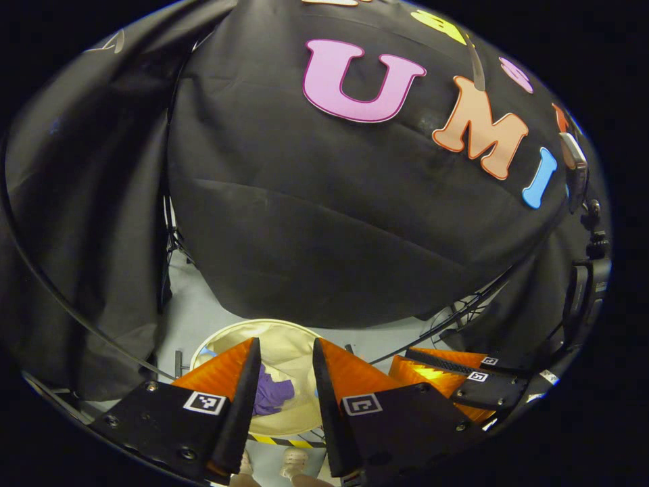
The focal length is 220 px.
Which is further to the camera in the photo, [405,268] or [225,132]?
[405,268]

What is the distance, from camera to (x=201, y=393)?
2.34 inches

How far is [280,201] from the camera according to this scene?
0.564m

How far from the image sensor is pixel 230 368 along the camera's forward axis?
9.8cm

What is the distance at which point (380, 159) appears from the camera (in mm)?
509

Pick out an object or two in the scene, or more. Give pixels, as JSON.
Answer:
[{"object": "pale grey floor", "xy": [182, 318]}, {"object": "round cream fabric laundry hamper", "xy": [291, 338]}, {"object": "purple garment", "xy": [272, 393]}]

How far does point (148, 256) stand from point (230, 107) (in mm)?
515

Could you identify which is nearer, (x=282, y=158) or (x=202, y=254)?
(x=282, y=158)

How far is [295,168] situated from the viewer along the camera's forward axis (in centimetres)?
52.2

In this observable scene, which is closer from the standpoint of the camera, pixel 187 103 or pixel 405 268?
pixel 187 103

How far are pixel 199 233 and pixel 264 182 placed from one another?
0.278 m

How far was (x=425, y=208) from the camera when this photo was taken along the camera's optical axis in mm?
591

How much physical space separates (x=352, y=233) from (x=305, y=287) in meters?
0.295

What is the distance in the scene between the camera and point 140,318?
44.4 cm

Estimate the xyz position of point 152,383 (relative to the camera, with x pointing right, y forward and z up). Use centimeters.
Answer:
(-7.3, 5.3, -7.3)

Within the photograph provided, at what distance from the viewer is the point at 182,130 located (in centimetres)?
41.5

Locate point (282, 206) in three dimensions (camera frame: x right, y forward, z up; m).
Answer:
(-0.112, 0.574, 0.115)

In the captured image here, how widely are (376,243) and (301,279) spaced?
29.4 cm
